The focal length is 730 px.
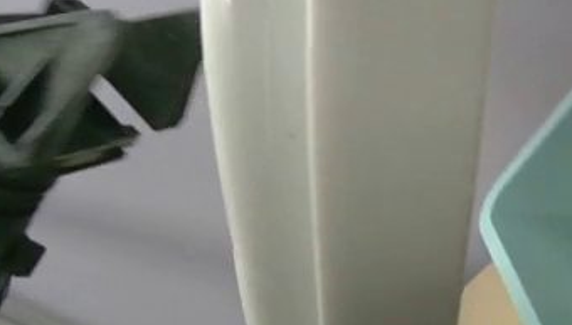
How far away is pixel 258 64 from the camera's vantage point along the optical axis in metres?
0.063

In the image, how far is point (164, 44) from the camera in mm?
381

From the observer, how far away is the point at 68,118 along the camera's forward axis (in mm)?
336

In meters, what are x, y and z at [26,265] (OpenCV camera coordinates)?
(-0.163, 0.066, 0.472)

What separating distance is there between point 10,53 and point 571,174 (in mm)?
346

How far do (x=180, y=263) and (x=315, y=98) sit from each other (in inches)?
31.54

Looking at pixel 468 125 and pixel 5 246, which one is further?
pixel 5 246

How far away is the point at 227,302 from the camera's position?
86.1cm

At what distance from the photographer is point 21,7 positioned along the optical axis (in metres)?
0.701

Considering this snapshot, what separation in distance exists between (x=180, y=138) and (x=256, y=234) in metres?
0.692

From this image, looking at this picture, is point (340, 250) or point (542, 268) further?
point (542, 268)

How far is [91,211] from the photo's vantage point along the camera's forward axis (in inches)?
32.18

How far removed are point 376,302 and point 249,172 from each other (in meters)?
0.017

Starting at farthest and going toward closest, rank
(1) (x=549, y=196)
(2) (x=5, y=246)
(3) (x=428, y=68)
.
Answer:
(1) (x=549, y=196) → (2) (x=5, y=246) → (3) (x=428, y=68)

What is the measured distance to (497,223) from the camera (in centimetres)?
46.5

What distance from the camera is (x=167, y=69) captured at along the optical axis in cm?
38.4

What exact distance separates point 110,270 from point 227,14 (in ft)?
2.723

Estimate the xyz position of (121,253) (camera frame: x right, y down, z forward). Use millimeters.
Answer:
(-185, 105, 844)

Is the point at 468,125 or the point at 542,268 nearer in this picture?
the point at 468,125

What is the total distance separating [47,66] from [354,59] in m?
0.301

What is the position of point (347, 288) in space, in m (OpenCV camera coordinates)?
(0.005, 0.011, 0.060)

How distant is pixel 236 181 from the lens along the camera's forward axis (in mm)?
69

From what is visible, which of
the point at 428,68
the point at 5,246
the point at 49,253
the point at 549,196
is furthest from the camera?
the point at 49,253
